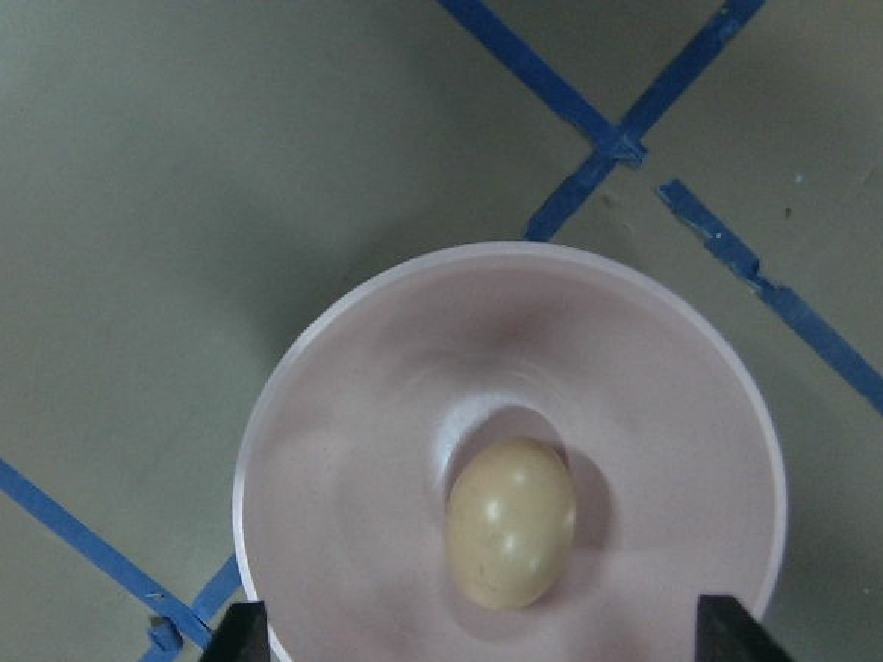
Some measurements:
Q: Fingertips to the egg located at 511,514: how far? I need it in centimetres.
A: approximately 6.3 centimetres
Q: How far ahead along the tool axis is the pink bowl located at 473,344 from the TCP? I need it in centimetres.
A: approximately 8.2 centimetres
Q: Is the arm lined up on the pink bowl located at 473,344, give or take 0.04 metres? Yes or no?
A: no
